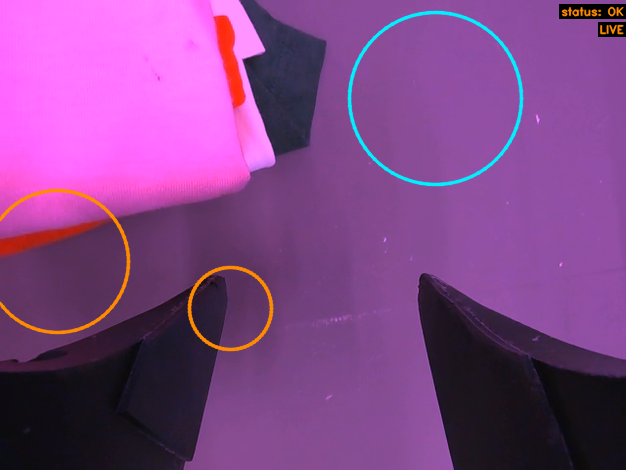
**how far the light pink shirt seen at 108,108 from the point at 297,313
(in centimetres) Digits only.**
13.2

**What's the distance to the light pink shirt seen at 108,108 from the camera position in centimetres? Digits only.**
10.6

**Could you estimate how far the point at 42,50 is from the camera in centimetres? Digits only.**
10.2

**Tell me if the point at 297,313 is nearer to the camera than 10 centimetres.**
No.

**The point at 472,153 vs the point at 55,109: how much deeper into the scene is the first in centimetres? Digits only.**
14.7

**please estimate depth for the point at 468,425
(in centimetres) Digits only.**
9.8

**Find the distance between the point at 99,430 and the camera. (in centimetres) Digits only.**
6.7

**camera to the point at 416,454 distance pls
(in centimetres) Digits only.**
22.4

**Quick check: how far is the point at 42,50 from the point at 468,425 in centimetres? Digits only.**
15.1

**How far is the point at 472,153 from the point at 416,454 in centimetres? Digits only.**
19.0

